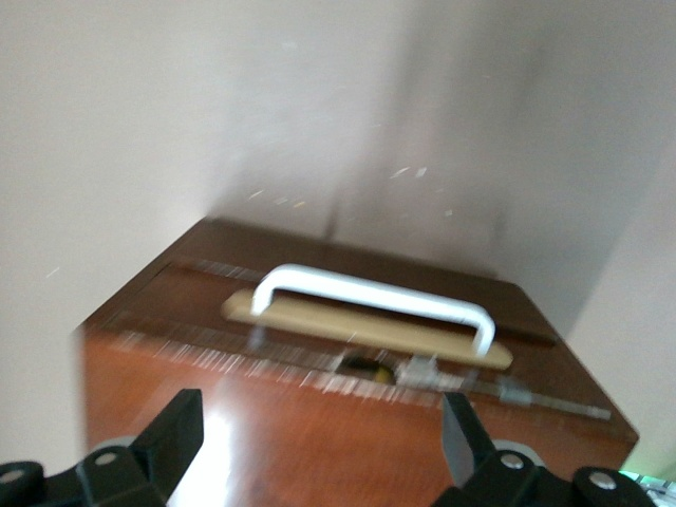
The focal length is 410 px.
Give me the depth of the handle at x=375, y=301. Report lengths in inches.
10.7
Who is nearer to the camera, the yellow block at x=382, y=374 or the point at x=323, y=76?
yellow block at x=382, y=374
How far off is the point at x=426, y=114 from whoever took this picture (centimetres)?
37.6
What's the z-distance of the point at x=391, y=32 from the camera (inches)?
13.8
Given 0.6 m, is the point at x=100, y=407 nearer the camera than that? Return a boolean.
True
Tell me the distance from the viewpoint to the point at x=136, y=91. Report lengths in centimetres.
37.6
